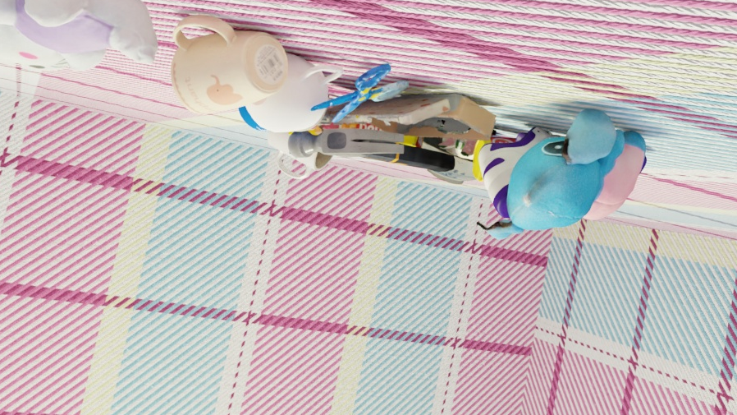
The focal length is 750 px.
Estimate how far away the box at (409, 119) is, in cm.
96.2
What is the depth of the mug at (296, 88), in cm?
84.2
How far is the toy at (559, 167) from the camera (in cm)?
88.7
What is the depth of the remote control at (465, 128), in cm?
107.9
